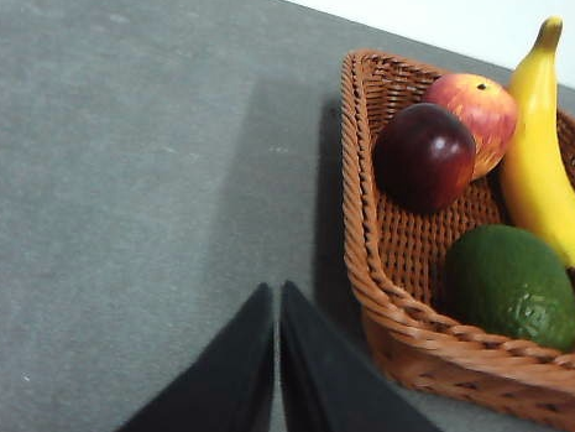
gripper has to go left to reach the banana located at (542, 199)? no
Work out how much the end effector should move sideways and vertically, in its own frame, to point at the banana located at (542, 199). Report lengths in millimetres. 166 millimetres to the right, 74 millimetres down
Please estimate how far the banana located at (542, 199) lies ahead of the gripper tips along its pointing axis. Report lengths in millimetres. approximately 220 millimetres
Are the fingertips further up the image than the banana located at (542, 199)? no
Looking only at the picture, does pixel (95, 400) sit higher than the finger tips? no
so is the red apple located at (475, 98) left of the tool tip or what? no
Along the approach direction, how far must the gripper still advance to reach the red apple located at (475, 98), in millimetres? approximately 268 millimetres
